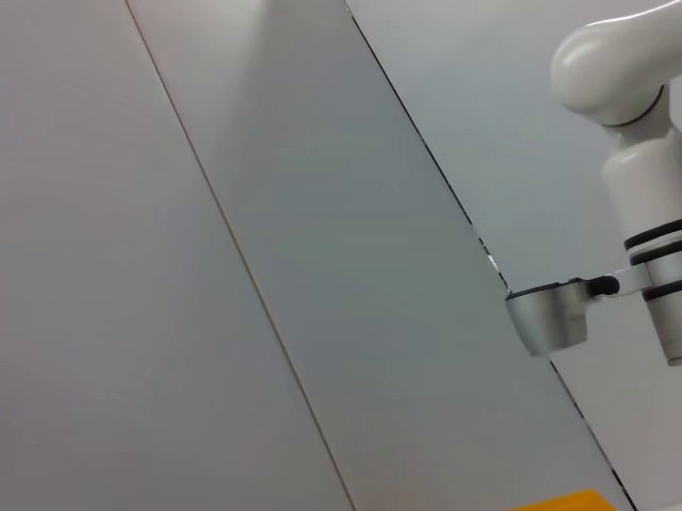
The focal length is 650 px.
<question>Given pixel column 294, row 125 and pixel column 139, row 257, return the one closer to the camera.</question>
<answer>Pixel column 139, row 257 is nearer.</answer>
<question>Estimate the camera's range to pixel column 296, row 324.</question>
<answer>That's 70.7cm.</answer>
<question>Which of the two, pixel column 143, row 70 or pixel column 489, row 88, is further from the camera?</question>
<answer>Pixel column 489, row 88 is farther.</answer>
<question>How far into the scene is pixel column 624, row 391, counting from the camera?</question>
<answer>85.0cm from the camera.</answer>
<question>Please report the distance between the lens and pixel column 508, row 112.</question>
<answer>That's 91.4cm.</answer>
